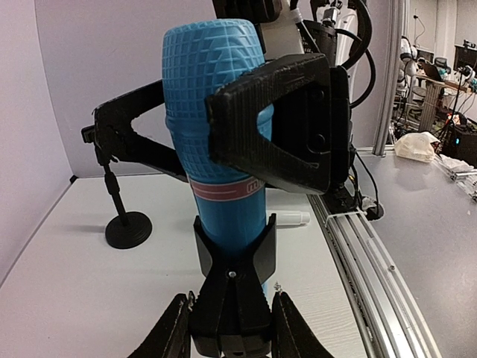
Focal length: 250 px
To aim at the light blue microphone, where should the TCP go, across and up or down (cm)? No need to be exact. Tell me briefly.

Jog 1 centimeter to the left and 9 centimeters up.

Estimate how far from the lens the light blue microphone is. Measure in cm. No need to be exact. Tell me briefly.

Depth: 8 centimeters.

